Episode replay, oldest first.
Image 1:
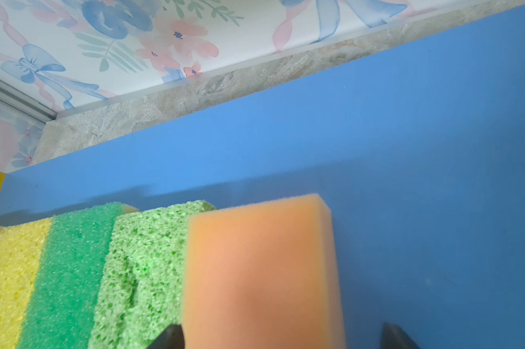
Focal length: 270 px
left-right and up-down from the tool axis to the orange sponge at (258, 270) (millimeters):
left by 9 and up by 3
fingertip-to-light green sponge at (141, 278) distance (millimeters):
98
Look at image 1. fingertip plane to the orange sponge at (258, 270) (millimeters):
28
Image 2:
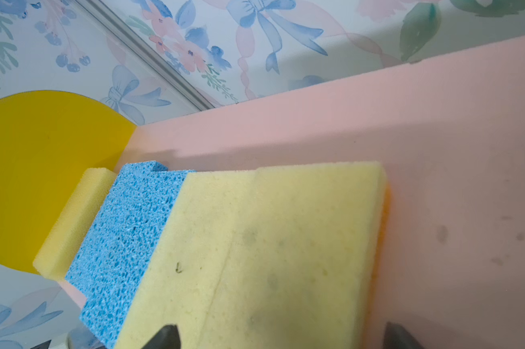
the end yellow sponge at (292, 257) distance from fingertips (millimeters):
31
